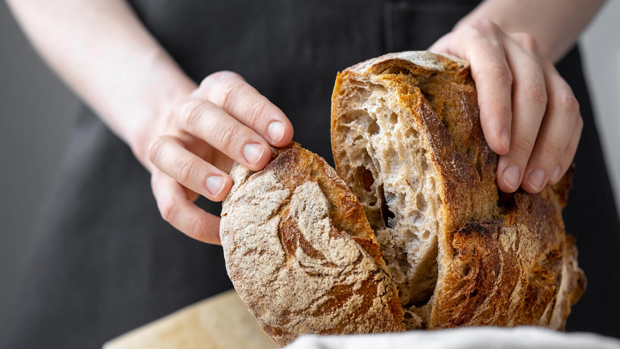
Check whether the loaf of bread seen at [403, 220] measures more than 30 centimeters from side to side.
no
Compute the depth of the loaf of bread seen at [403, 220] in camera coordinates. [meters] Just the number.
0.462
